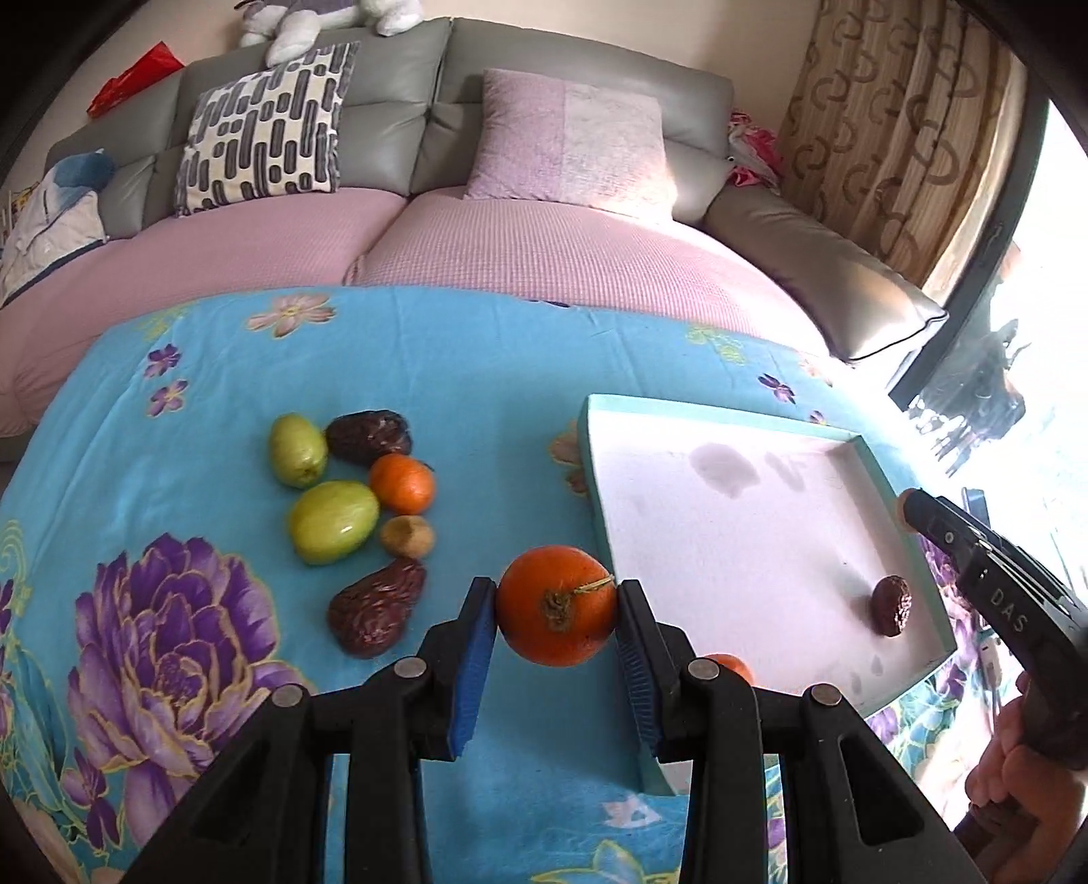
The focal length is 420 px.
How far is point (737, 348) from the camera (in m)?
0.43
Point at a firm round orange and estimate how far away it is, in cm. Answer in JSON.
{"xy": [557, 602], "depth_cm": 10.5}
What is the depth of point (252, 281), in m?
0.36
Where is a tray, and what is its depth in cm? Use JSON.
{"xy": [757, 532], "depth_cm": 25.9}
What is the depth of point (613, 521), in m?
0.24
